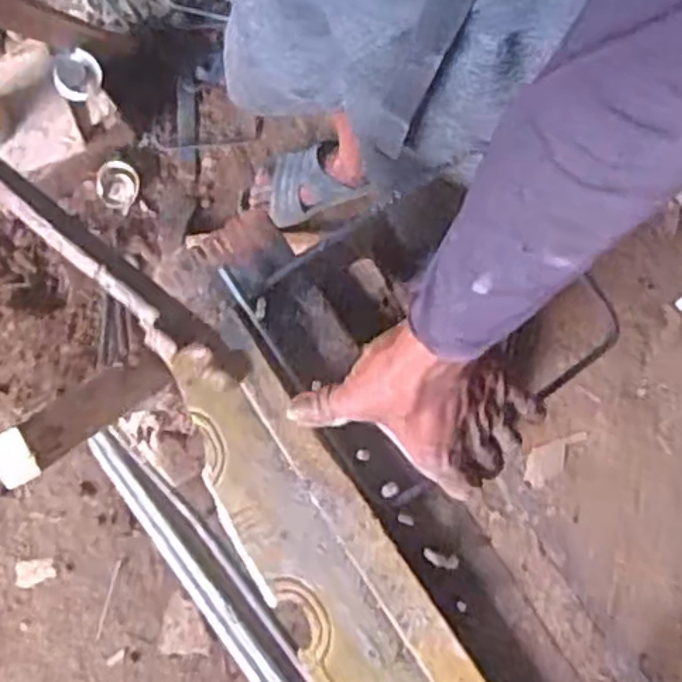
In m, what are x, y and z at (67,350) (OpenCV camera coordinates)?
(-0.428, 0.011, 1.273)

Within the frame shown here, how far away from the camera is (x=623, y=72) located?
1.079 ft

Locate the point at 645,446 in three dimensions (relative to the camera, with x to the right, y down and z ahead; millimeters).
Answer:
(493, 165, 1429)

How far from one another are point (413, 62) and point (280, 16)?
179mm

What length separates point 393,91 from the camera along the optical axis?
1.851 feet

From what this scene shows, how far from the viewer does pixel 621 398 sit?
1.453m

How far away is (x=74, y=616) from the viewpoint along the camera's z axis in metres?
1.263

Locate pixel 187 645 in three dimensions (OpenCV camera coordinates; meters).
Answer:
(-0.232, 0.443, 1.269)

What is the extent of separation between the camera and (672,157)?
0.342 meters

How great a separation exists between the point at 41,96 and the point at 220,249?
0.865 metres

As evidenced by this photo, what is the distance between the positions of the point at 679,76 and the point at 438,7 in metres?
0.175

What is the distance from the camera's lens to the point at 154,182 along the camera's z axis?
4.668 ft

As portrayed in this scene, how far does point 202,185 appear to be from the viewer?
144.2 centimetres

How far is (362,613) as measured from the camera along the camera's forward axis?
1.767 ft

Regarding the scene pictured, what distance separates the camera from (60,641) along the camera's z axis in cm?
125.6
